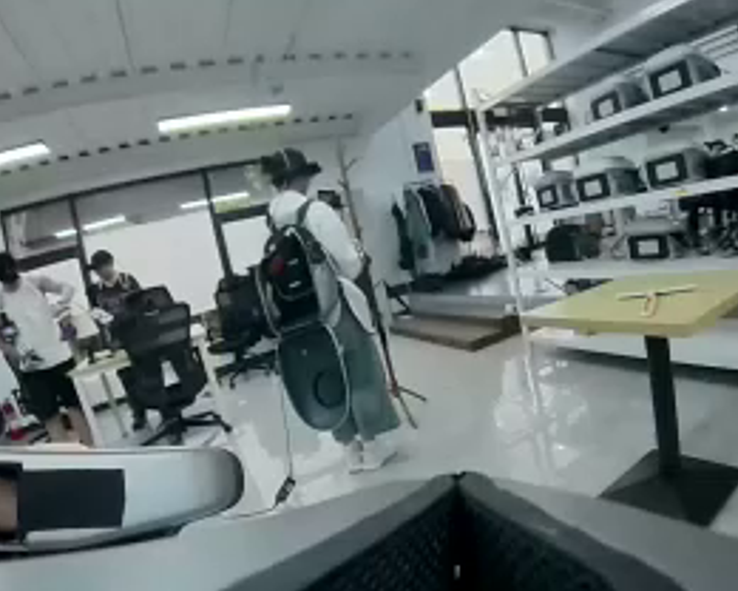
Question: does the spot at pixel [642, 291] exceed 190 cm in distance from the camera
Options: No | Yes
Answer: No

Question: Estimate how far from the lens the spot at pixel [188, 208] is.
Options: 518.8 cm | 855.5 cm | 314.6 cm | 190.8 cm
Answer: 518.8 cm

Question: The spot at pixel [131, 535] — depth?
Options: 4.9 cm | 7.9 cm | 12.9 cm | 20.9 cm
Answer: 12.9 cm

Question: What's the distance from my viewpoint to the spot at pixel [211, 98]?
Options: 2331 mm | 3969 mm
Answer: 3969 mm

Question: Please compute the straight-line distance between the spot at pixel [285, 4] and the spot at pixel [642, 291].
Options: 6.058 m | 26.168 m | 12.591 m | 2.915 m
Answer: 2.915 m

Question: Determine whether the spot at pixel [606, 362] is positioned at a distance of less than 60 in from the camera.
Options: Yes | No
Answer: No

